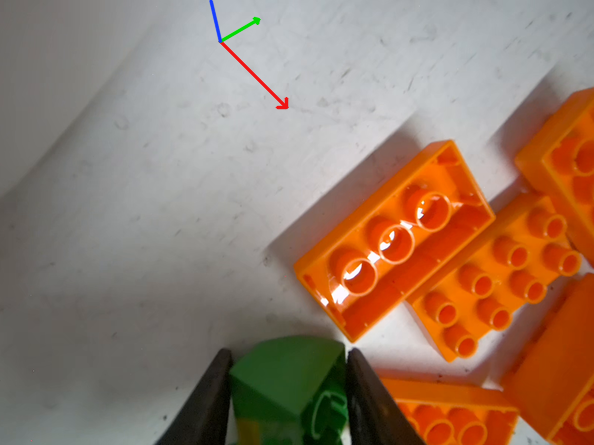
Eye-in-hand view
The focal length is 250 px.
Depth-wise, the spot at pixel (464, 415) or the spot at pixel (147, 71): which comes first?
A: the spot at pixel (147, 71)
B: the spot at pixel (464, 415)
A
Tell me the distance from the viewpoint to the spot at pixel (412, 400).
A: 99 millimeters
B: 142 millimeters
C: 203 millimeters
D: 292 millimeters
A
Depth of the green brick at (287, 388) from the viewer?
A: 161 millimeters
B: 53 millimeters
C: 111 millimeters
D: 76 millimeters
D
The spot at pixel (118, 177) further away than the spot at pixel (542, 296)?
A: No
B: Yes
A
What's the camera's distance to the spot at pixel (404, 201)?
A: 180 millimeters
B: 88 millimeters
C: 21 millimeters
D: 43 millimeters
B
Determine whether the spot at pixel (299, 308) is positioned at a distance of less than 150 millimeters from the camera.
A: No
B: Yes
B
